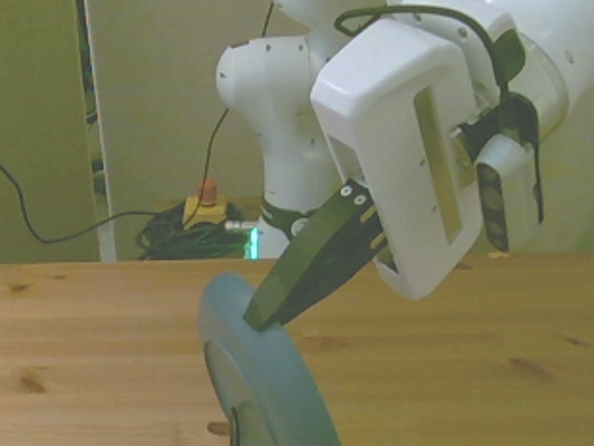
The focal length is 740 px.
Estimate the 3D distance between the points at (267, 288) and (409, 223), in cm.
9.7
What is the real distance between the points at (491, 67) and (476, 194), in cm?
10.7
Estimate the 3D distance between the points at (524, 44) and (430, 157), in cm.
7.9
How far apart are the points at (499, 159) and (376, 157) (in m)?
0.10
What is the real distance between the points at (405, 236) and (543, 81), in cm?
11.4
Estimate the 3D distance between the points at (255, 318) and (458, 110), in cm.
16.3
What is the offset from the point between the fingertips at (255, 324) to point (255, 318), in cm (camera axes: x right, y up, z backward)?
-0.1, 0.4, 0.7
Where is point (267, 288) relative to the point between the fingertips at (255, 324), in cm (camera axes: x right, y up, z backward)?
0.7, 2.2, 0.4
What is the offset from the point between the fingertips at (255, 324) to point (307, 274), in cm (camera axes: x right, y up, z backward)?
2.9, 2.9, 1.6
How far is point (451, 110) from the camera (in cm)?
41.4
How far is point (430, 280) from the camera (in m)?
0.51
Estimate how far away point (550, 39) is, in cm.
42.4
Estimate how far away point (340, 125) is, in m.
0.39
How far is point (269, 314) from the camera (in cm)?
44.3
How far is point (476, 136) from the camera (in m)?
0.43
